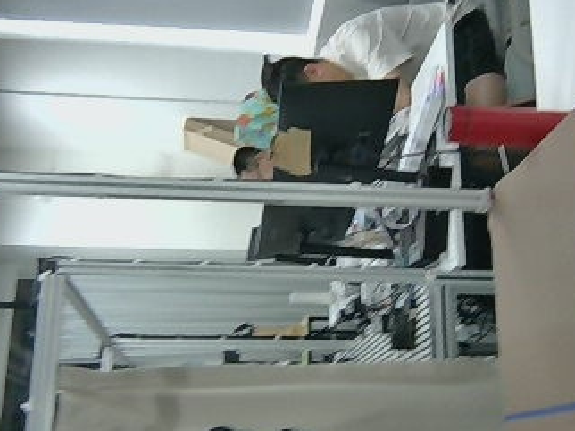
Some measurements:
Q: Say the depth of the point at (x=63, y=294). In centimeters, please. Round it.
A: 207cm from the camera.
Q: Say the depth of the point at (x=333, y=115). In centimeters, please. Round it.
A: 230cm from the camera.
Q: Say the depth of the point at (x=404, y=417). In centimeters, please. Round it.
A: 195cm from the camera.
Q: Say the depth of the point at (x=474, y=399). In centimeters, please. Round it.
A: 198cm from the camera.
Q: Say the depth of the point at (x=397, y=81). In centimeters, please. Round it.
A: 222cm from the camera.
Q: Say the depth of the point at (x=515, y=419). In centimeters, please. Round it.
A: 135cm from the camera.
